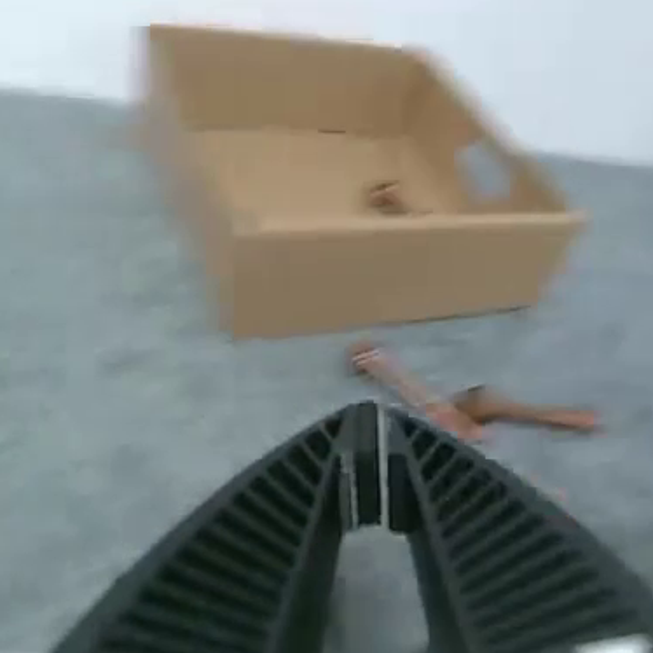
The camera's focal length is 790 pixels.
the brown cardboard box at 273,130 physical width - 21.0 cm
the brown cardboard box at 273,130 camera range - 51.3 cm
